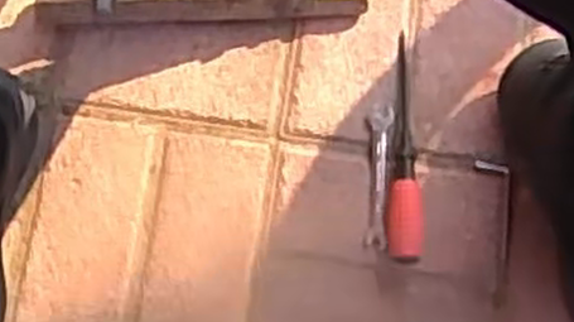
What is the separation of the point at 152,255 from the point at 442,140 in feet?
0.858

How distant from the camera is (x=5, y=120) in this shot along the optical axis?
2.567ft

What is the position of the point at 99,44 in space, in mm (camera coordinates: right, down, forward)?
(-165, -102, 866)

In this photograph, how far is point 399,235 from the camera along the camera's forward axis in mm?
815

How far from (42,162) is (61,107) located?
0.162ft

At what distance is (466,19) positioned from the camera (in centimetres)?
86.7

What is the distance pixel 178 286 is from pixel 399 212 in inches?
7.54

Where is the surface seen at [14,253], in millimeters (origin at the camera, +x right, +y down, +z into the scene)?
(-229, 77, 838)

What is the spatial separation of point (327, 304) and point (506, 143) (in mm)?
201

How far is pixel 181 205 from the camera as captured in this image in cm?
84.6

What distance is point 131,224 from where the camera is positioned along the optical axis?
84.2 cm

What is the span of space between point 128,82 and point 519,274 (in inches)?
14.41

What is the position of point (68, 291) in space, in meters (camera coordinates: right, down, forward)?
(-0.181, 0.107, 0.828)

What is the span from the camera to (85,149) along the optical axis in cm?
85.2

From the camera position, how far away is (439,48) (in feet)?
2.837

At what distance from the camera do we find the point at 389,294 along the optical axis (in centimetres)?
83.5

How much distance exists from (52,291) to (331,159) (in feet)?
0.843

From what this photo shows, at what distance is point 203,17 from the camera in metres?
0.859
